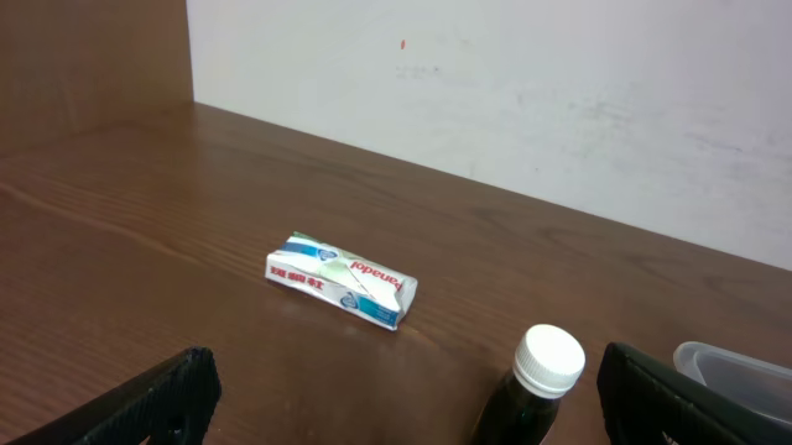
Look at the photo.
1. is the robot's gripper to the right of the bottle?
No
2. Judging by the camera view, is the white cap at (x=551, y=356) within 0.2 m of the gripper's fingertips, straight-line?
Yes
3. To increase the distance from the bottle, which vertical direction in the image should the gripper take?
up
